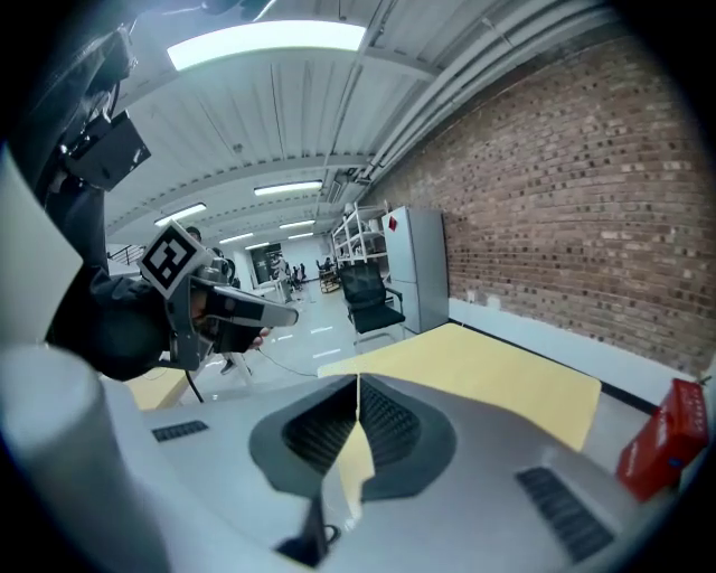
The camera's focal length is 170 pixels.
How far back from the lens is the surface at <318, 231>? Report lengths in m.
4.67 m.
Please tell me the depth of the surface at <350, 240> as seen from the camera. Report lengths in m.
3.20 m.
Measure how far the surface at <295, 283> and the surface at <377, 337> are from each other. Report lengths in m.
3.21 m.
Find the distance between the surface at <350, 240> and the surface at <318, 231>. Report lengths in m.
1.95 m.
How far from the camera would you say the surface at <295, 283> is? Report lengths in m.
4.40 m.
distance from camera to the surface at <408, 299>? Report lengths in m.
1.89 m.
What distance is the surface at <377, 337> from the camera at? Report lengths in m.
1.98 m.
